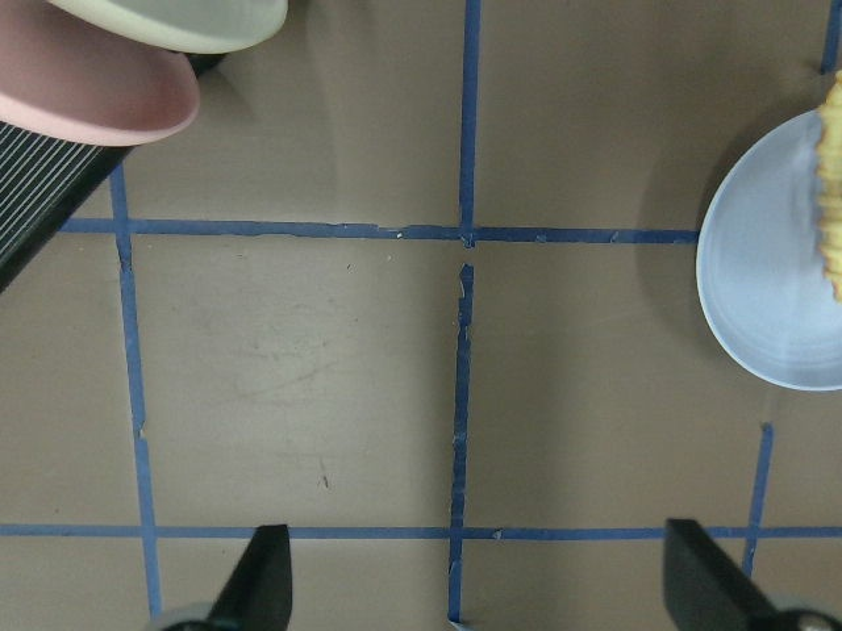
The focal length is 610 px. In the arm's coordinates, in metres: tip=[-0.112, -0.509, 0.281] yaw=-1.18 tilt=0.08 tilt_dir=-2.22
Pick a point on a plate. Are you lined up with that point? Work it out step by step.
Plate: at (772, 314)
Where the gripper would land: (428, 326)
Error right in the picture ≈ 0.252 m
Error up in the picture ≈ 0.001 m
Picture right, in the arm's axes = (cos(yaw), sin(yaw)) = (cos(-1.18), sin(-1.18)) = (0.381, -0.925)
Picture up, in the arm's axes = (-sin(yaw), cos(yaw)) = (0.925, 0.381)
Move = error right × picture right + error up × picture up = 0.252 × (0.381, -0.925) + 0.001 × (0.925, 0.381) = (0.097, -0.233) m
Goal = tip + move = (-0.112, -0.509) + (0.097, -0.233) = (-0.015, -0.742) m
Length of the move = √(0.097² + (-0.233)²) = 0.252 m
Lined up (within 0.02 m)? 0.252 ≥ 0.02, so no
